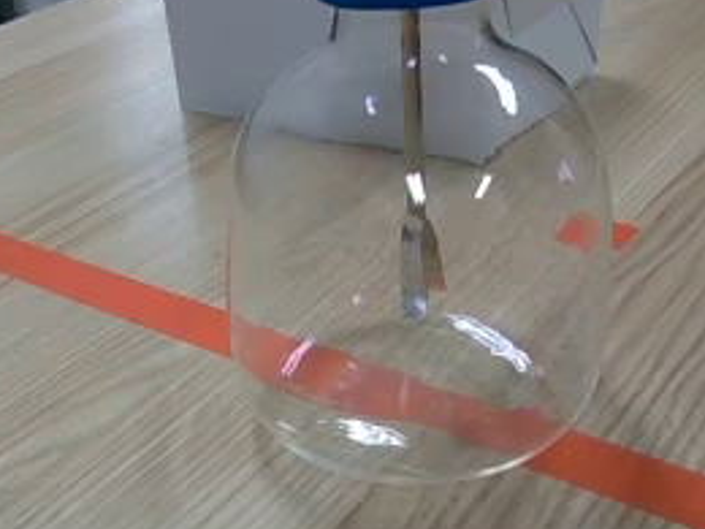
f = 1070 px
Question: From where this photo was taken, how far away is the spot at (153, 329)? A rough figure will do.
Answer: The camera is 32 centimeters from the spot at (153, 329).

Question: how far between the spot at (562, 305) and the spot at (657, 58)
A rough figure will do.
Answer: I get 31 centimeters.

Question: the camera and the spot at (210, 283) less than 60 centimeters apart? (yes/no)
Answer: yes

